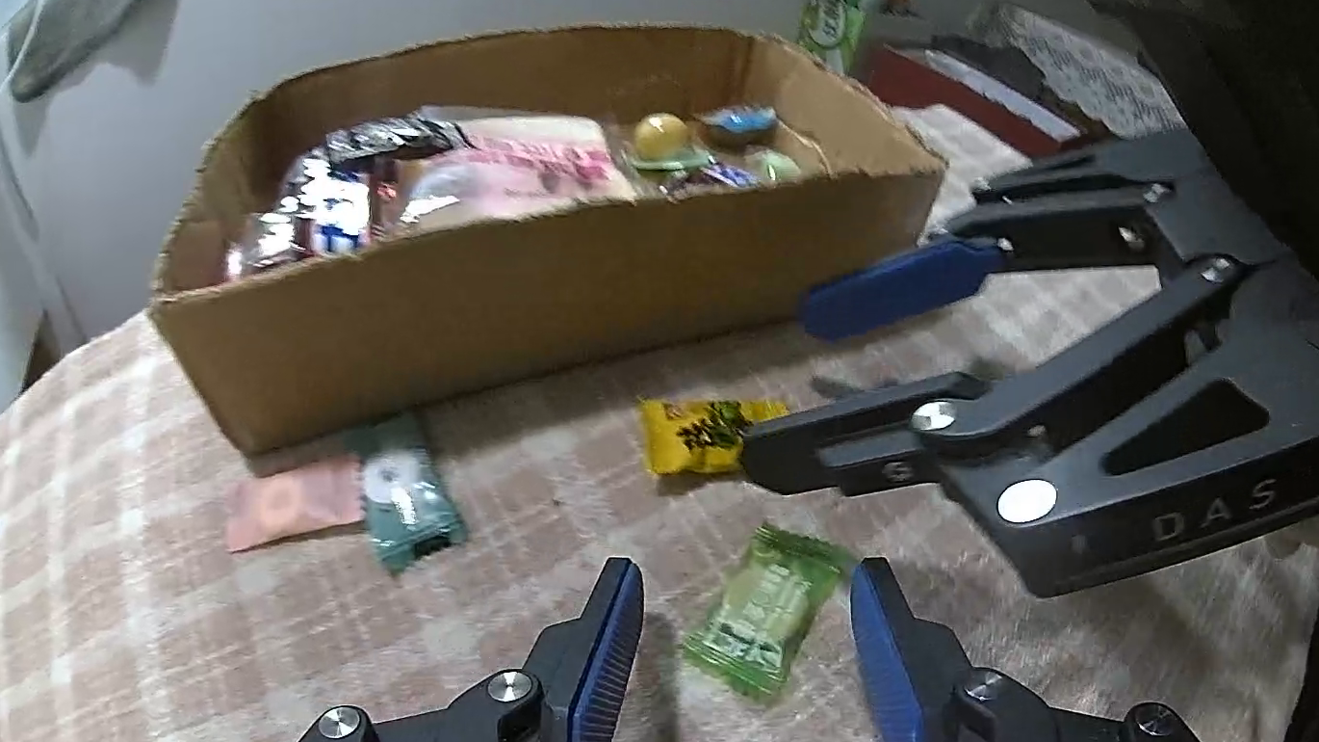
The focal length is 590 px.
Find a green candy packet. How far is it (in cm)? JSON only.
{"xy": [761, 616], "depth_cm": 13.9}
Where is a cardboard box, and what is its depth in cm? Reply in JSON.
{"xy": [301, 351], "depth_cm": 11.9}
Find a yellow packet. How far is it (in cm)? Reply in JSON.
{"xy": [697, 437], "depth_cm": 16.3}
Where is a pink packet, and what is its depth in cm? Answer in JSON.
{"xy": [323, 494], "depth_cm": 13.1}
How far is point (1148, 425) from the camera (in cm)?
7.0
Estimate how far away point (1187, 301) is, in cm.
8.1
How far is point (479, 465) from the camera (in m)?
0.15
